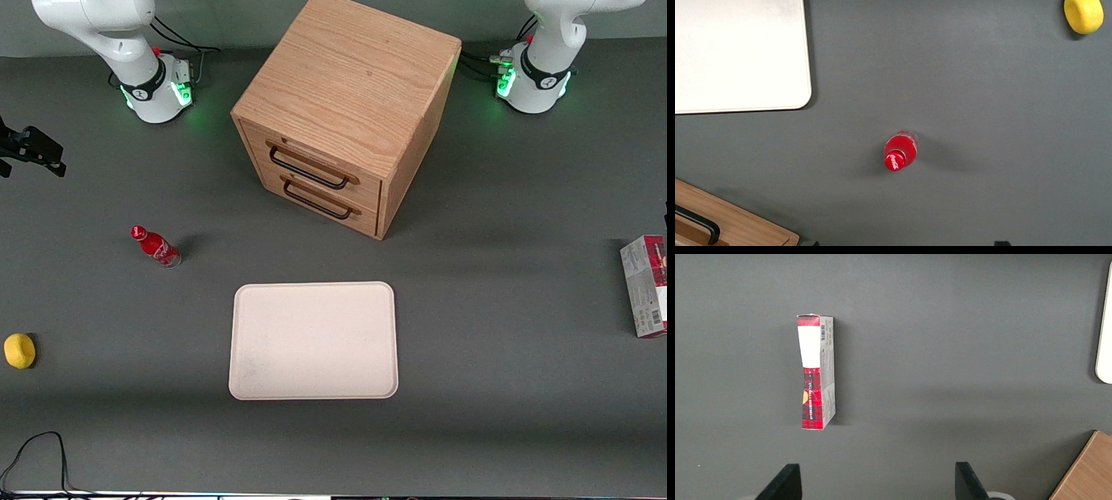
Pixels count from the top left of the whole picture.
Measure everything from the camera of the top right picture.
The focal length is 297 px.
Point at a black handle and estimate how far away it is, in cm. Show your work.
Position in the image: (697, 221)
Opposite edges: (682, 206), (718, 239)
Size in the image = √((718 − 682)² + (239 − 206)²) = 49 px
True size ≈ 8.5 cm
Depth = focal length × true size ÷ size in the image = 297 × 8.5 ÷ 49 = 51.5 cm
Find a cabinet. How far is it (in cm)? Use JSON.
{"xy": [741, 241], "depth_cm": 53.2}
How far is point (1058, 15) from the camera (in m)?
0.550
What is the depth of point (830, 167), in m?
0.603
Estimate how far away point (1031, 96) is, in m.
0.573
